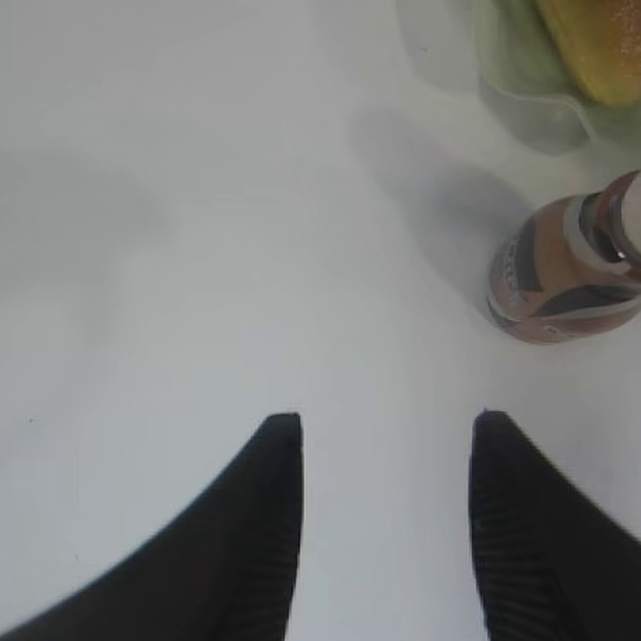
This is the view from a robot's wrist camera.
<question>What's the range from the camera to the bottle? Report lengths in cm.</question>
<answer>23.9</answer>
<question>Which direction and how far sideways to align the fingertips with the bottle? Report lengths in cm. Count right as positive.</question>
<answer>6.9</answer>
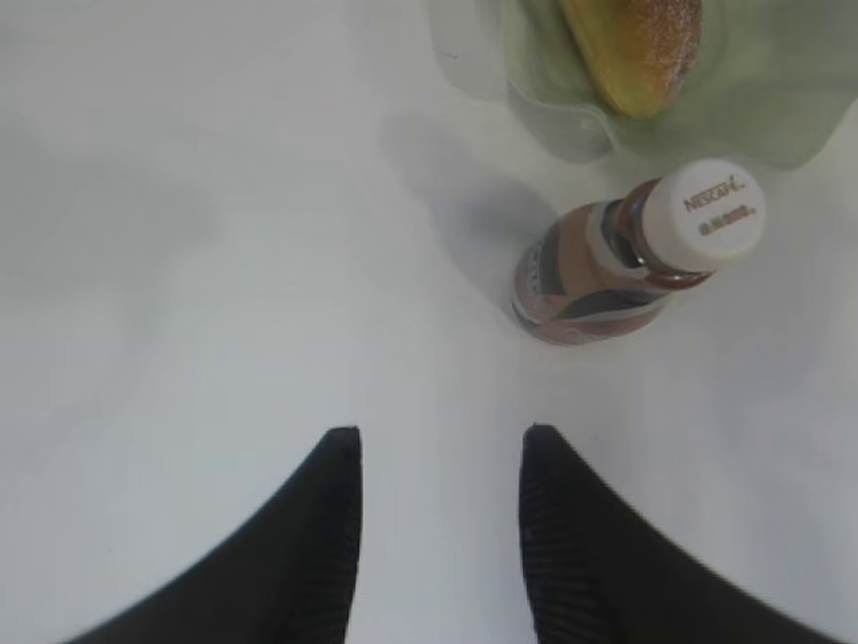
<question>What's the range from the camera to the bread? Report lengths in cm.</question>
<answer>31.9</answer>
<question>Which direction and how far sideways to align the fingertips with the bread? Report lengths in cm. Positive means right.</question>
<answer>9.7</answer>
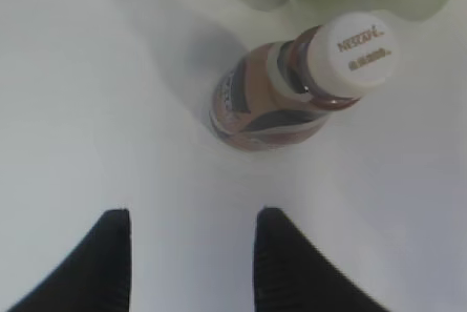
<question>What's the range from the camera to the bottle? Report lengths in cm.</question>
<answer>23.5</answer>
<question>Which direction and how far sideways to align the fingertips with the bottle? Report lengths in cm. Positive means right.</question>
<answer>4.4</answer>
